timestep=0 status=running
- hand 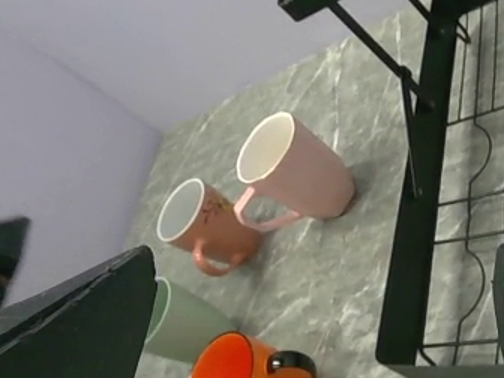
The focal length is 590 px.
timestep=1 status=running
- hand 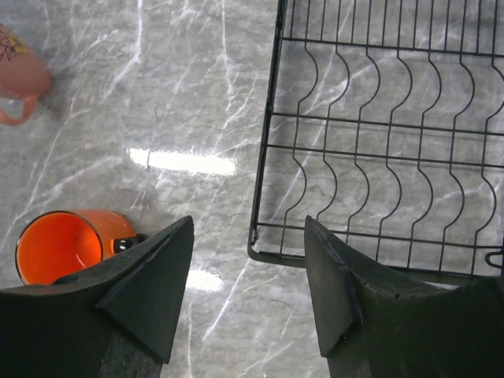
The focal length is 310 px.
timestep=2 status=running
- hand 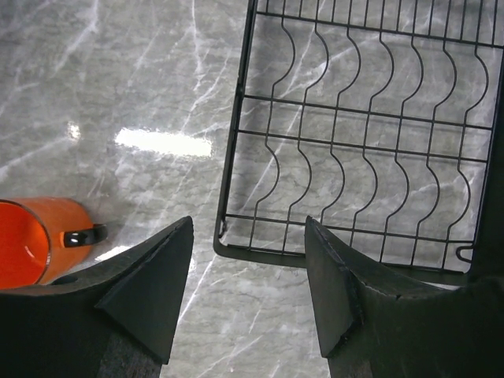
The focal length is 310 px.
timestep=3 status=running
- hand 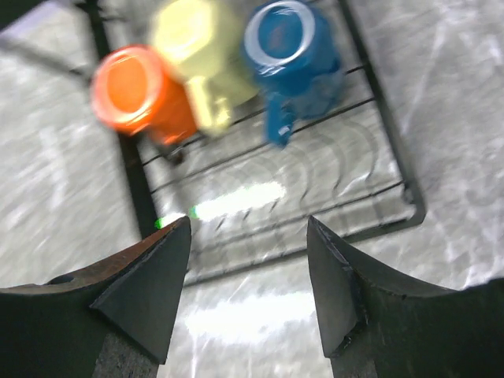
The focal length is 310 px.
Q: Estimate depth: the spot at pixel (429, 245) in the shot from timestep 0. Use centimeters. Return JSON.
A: {"answer_cm": 47.7}
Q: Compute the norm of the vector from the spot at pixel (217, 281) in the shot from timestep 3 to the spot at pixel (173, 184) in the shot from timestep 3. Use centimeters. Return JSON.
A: {"answer_cm": 13.9}
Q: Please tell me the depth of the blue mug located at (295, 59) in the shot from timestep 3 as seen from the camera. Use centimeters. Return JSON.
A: {"answer_cm": 22.2}
